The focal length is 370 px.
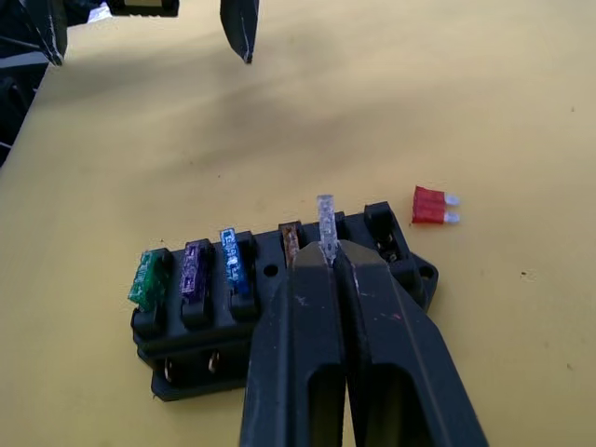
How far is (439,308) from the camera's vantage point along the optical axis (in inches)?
5.42

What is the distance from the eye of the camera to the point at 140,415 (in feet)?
0.420

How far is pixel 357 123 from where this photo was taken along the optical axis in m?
0.221

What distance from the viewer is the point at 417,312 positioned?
0.220ft

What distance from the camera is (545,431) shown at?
107mm

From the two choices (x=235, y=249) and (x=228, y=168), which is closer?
(x=235, y=249)

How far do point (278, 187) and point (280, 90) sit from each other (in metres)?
0.100

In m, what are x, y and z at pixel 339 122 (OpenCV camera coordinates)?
(0.025, -0.060, 0.224)

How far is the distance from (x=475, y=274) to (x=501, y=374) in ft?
0.128

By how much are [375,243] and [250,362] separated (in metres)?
0.079

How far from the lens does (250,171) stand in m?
0.206

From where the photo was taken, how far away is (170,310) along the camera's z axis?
121 mm

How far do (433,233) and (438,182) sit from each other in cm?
3.3

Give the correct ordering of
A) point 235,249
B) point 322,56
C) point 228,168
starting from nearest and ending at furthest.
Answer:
point 235,249 < point 228,168 < point 322,56

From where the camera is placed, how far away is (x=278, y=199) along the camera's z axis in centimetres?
18.8

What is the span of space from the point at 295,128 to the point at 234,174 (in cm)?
5.1

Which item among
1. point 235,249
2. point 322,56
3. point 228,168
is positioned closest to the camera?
point 235,249

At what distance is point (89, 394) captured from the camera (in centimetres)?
13.4

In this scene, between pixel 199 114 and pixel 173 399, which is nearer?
pixel 173 399

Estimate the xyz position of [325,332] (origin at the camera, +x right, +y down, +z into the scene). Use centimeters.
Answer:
(0.5, 1.9, 6.1)

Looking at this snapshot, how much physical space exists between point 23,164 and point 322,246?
24.8 centimetres

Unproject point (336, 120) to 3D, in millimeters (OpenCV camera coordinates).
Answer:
(24, -61, 226)

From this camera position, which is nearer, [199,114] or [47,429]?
[47,429]
